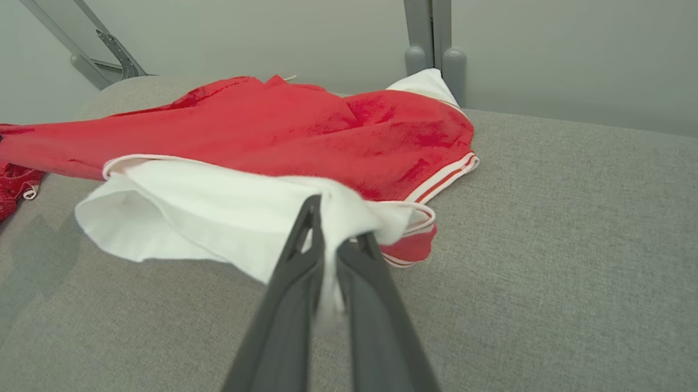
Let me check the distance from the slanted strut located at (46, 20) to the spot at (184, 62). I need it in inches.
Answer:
Measured point to point, the slanted strut located at (46, 20) and the spot at (184, 62) are 15.8 inches apart.
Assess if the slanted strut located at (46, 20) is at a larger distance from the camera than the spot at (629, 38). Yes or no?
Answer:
yes
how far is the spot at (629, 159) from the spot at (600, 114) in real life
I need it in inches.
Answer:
The 3D distance between the spot at (600, 114) and the spot at (629, 159) comes to 13.9 inches.
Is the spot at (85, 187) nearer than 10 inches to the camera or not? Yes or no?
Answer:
no
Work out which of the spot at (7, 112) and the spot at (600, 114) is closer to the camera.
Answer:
When the spot at (7, 112) and the spot at (600, 114) are compared by distance to the camera, the closer is the spot at (600, 114).
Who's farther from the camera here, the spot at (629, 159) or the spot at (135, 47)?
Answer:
Of the spot at (629, 159) and the spot at (135, 47), the more distant from the viewpoint is the spot at (135, 47).
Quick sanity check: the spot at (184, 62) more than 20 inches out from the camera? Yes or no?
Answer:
yes
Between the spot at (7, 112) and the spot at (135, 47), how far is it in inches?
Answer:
The spot at (135, 47) and the spot at (7, 112) sit about 15.8 inches from each other.
